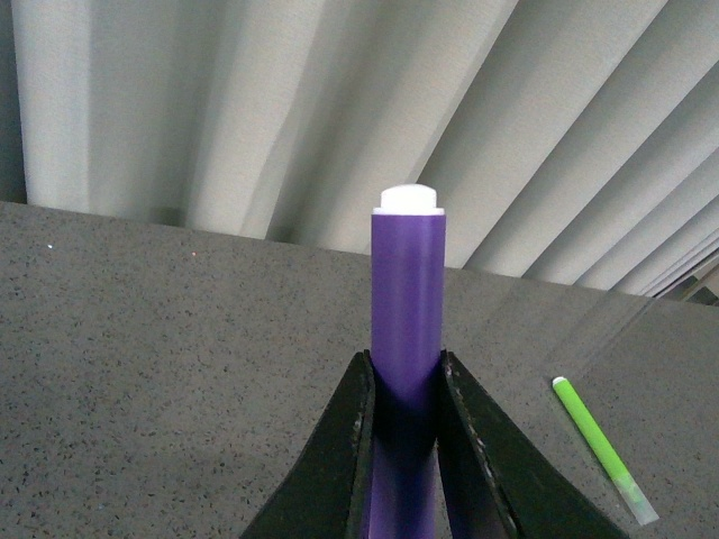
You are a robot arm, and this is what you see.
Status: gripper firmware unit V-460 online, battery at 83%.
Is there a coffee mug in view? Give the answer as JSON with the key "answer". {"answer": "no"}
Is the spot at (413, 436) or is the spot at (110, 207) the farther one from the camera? The spot at (110, 207).
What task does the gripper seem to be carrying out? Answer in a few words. Picking up or moving a marker
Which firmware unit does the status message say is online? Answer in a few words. V-460
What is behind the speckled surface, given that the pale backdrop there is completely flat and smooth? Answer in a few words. It's not flat; it has folds or ridges
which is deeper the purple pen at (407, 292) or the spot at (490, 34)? The spot at (490, 34).
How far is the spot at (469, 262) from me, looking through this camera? 23.1 in.
